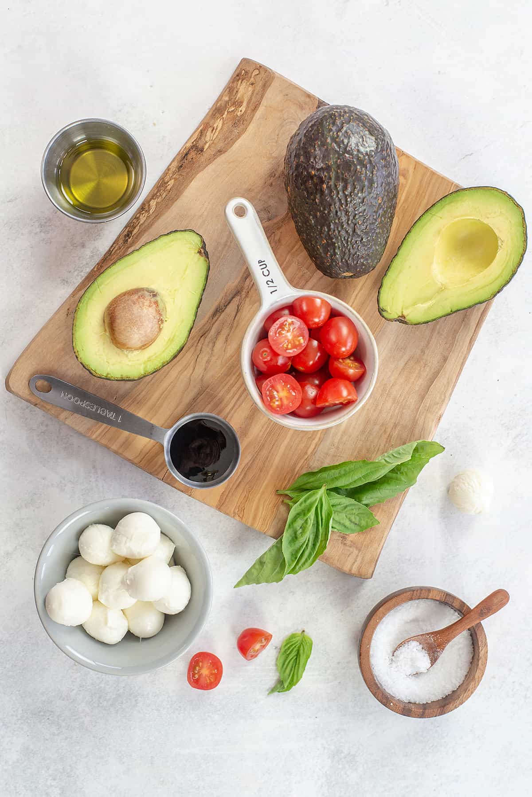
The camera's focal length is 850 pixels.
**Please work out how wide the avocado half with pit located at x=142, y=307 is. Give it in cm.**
6.2 cm

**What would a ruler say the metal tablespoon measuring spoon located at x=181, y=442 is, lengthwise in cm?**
14.1 cm

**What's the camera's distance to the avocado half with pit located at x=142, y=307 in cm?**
48.0 cm

